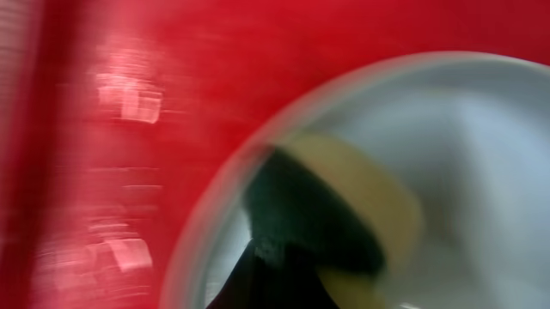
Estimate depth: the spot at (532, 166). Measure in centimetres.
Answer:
10.8
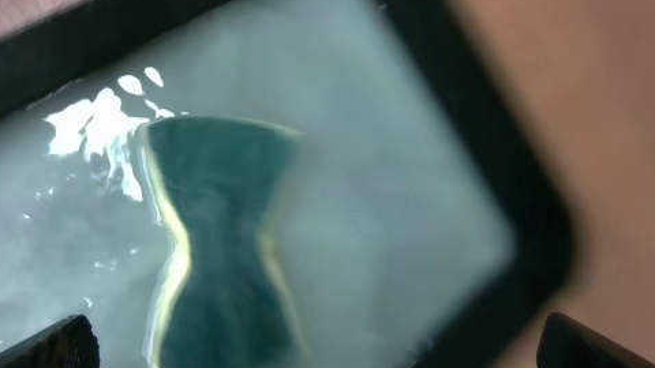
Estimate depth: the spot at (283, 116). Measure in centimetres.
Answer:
19.0
